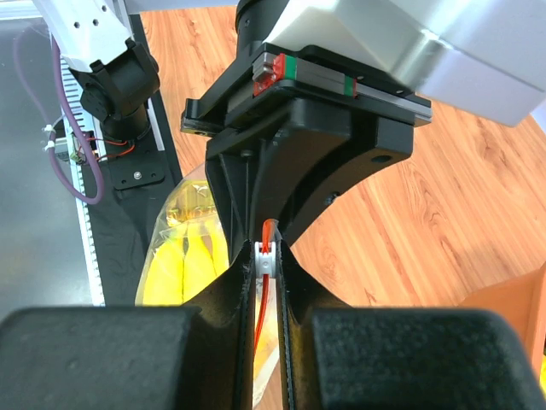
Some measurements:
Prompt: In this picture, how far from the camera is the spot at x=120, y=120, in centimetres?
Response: 41.8 cm.

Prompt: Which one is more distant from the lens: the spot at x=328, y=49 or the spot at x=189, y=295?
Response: The spot at x=189, y=295.

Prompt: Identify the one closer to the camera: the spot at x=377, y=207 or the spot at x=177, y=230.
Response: The spot at x=177, y=230.

